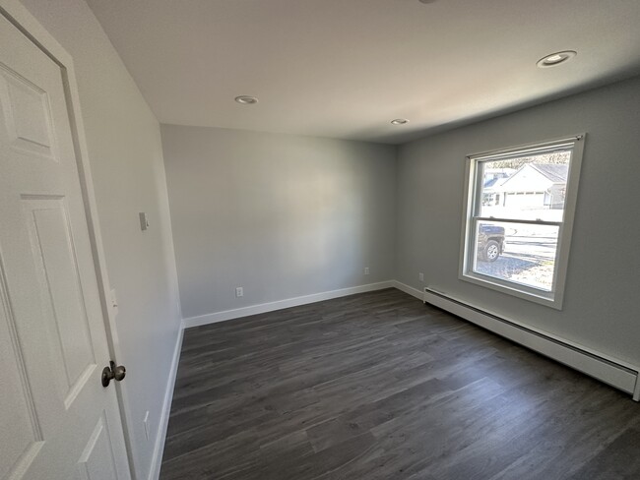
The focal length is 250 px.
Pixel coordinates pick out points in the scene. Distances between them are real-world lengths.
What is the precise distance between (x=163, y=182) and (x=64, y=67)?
2.11 m

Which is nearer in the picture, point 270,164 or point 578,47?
point 578,47

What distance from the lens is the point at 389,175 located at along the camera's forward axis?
13.6ft

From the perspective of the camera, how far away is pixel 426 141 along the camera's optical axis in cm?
359

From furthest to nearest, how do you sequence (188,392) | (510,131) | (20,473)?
(510,131) → (188,392) → (20,473)

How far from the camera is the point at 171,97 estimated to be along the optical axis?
207 centimetres

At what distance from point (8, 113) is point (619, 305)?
3.51 meters

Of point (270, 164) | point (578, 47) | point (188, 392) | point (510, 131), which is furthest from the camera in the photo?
point (270, 164)

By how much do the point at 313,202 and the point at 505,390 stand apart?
2.88 m

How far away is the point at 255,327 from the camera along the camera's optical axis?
314cm

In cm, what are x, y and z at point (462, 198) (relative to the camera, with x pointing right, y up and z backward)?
(180, 53, -318)

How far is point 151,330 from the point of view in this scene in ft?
5.34

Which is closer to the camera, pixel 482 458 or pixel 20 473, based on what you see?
pixel 20 473

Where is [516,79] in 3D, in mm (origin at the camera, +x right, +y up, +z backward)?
(1445, 1184, -1847)

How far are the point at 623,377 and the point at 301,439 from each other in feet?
8.15

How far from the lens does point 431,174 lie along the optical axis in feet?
11.7

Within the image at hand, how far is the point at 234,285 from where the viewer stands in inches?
132

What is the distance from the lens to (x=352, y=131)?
10.6 feet

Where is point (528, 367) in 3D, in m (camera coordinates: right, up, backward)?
(1.90, -1.17, -2.29)

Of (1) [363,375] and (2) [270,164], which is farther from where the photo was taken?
(2) [270,164]

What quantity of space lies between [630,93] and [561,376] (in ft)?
7.50

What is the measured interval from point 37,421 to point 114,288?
0.63 m

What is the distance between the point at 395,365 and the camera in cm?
238
